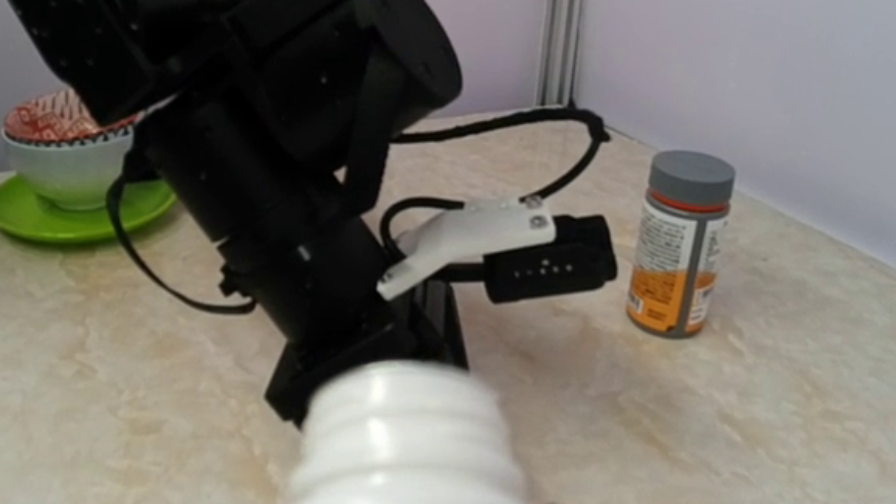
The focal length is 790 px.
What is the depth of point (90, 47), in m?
0.281
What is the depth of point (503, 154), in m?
0.779
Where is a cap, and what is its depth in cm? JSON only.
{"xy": [690, 177], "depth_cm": 44.2}
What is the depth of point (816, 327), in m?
0.488
